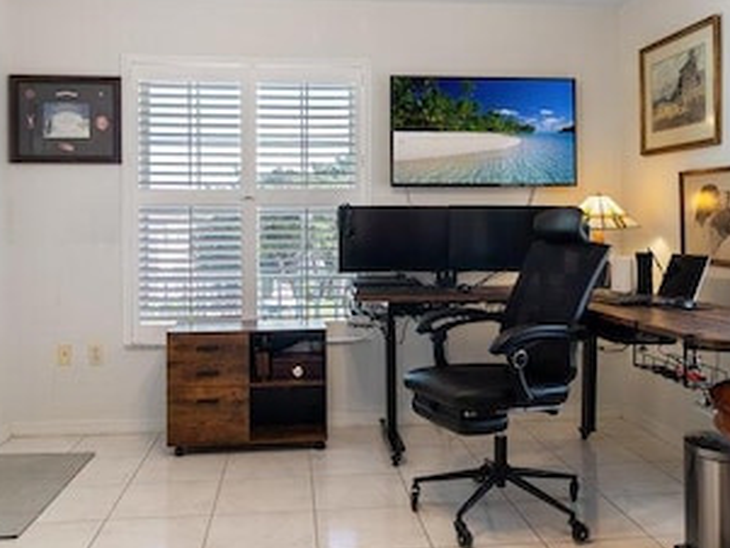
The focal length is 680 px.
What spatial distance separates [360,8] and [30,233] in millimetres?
2232

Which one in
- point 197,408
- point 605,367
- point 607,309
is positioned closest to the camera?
point 607,309

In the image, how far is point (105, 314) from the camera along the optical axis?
3.83 metres

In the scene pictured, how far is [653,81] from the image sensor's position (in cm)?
360

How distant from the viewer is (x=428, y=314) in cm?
337

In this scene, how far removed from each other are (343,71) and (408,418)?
2.02m

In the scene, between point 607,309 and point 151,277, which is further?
point 151,277

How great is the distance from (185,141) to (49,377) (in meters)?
1.49

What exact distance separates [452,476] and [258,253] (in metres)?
1.68

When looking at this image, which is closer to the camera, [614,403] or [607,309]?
[607,309]

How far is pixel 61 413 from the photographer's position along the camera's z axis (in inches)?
151

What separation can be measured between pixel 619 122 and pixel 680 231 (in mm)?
906

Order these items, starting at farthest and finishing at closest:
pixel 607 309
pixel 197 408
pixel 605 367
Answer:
pixel 605 367, pixel 197 408, pixel 607 309

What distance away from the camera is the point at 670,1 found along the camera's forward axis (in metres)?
3.43

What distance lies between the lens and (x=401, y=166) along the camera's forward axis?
3869 millimetres

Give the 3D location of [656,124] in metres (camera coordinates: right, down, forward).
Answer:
(1.56, -0.81, 3.60)

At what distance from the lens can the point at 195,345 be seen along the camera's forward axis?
11.5 ft

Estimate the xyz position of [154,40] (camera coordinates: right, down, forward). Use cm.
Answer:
(-118, -132, 374)

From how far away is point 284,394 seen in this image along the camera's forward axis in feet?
12.2

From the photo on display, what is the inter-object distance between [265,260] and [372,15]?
154 cm

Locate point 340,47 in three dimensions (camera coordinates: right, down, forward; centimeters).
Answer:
(-14, -131, 384)

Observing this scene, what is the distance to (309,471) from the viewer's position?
10.9 feet

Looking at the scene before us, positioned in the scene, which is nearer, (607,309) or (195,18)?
(607,309)
